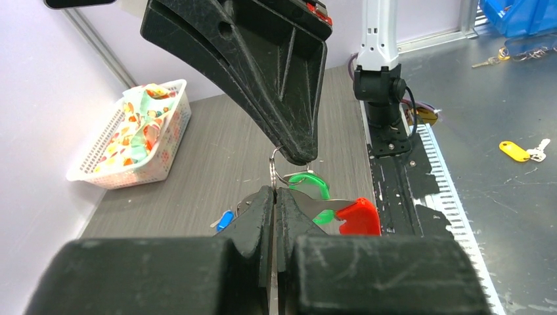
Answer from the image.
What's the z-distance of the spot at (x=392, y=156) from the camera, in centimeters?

It's about 55.2cm away.

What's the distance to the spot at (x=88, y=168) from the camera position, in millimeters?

751mm, roughly.

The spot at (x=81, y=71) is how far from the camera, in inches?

Maybe 31.9in.

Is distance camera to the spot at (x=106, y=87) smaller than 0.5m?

No.

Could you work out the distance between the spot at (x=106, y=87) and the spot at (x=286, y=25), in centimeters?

Somewhere around 91.4cm.

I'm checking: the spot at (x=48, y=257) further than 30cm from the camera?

Yes.

